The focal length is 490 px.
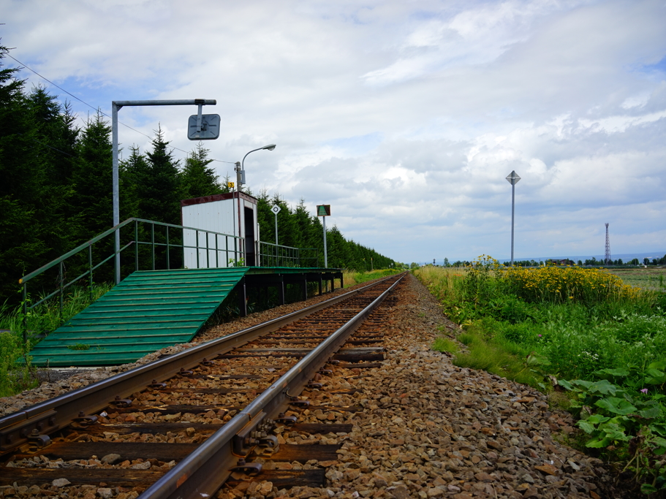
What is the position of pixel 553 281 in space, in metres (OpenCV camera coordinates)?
(5.03, 0.74, 11.20)

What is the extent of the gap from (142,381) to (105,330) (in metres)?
3.35

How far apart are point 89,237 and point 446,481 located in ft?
62.3

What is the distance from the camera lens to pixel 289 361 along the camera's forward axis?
17.9 ft

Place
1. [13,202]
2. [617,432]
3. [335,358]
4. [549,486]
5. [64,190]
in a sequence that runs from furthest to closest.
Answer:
[64,190], [13,202], [335,358], [617,432], [549,486]

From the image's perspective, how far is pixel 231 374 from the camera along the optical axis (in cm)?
490

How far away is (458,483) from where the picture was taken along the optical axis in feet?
8.33

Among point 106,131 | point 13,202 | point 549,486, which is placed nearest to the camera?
point 549,486

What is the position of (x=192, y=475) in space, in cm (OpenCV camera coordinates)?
(-69, 111, 240)

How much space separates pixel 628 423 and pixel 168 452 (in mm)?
2993

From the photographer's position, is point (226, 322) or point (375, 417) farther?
point (226, 322)

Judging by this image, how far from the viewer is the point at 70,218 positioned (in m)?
17.4

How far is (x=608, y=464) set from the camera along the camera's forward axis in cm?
295

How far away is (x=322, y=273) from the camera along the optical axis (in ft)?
60.2

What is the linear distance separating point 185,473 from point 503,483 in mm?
1610

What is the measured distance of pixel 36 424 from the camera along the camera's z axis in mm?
3286

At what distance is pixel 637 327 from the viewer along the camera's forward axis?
7.55m

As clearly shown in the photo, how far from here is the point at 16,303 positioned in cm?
1342

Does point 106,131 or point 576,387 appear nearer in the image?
point 576,387

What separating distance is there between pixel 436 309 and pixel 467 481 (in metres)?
8.62

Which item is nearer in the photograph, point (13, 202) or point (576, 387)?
point (576, 387)

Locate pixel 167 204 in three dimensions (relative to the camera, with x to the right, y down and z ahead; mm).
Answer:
(-8291, -2270, 24535)

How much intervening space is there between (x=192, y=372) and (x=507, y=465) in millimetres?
3334
